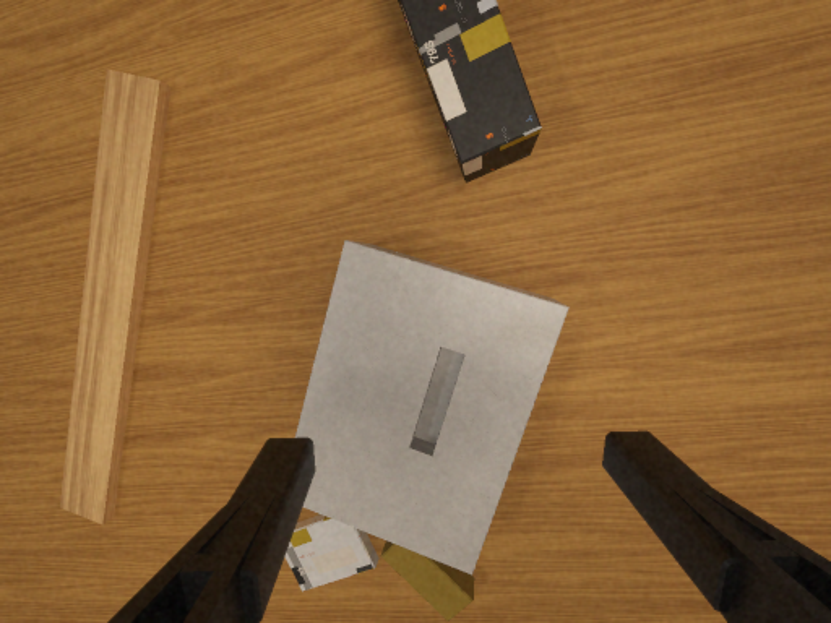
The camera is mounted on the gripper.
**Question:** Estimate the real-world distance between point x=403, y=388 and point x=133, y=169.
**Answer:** 203 mm

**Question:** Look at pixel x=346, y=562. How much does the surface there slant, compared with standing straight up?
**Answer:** 90°

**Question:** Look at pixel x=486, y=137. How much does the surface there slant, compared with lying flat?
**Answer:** 0°

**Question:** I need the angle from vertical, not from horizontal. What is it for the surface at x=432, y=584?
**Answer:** 90°

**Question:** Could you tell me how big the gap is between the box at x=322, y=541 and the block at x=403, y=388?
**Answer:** 18 mm

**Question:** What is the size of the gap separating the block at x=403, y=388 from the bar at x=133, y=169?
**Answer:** 132 mm

